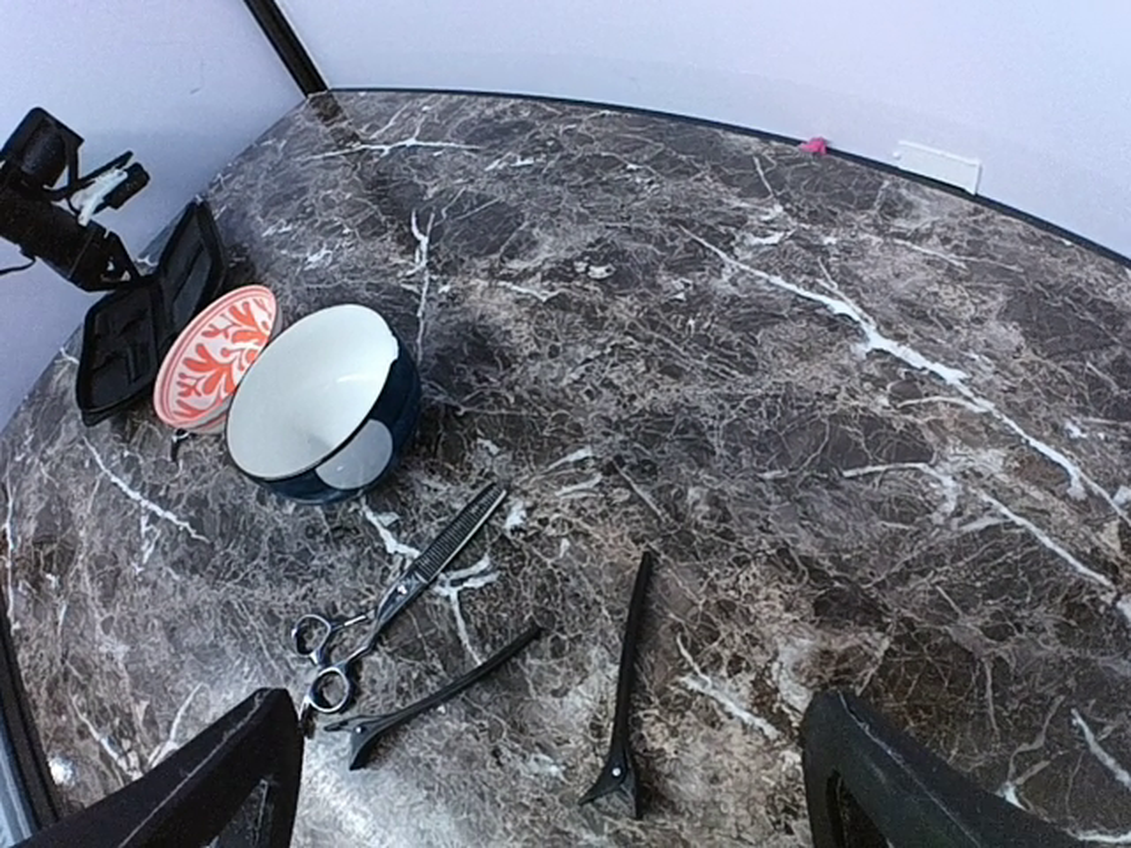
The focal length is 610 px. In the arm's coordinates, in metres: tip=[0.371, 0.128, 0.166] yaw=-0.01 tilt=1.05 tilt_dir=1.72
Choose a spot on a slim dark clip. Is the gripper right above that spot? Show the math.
Slim dark clip: pixel (619, 776)
Going straight down, the gripper lands at: (658, 755)
Error right in the image ≈ -0.014 m
Error up in the image ≈ -0.007 m
Image right, in the arm's axes = (cos(yaw), sin(yaw)) = (cos(-0.01), sin(-0.01)) = (1.000, -0.010)
Image up, in the arm's axes = (-sin(yaw), cos(yaw)) = (0.010, 1.000)
Move = error right · image right + error up · image up = -0.014 · (1.000, -0.010) + (-0.007) · (0.010, 1.000) = (-0.014, -0.007) m
New position = tip + move = (0.371, 0.128) + (-0.014, -0.007) = (0.357, 0.121) m
Distance to move = √((-0.014)² + (-0.007)²) = 0.016 m
Lined up (within 0.02 m)? 0.016 < 0.02, so yes
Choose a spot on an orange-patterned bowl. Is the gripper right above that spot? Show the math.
Orange-patterned bowl: pixel (209, 357)
Going straight down, the gripper lands at: (658, 755)
Error right in the image ≈ -0.298 m
Error up in the image ≈ 0.256 m
Image right, in the arm's axes = (cos(yaw), sin(yaw)) = (cos(-0.01), sin(-0.01)) = (1.000, -0.010)
Image up, in the arm's axes = (-sin(yaw), cos(yaw)) = (0.010, 1.000)
Move = error right · image right + error up · image up = -0.298 · (1.000, -0.010) + 0.256 · (0.010, 1.000) = (-0.295, 0.259) m
New position = tip + move = (0.371, 0.128) + (-0.295, 0.259) = (0.076, 0.387) m
Distance to move = √((-0.295)² + 0.259²) = 0.393 m
Lined up (within 0.02 m)? 0.393 ≥ 0.02, so no
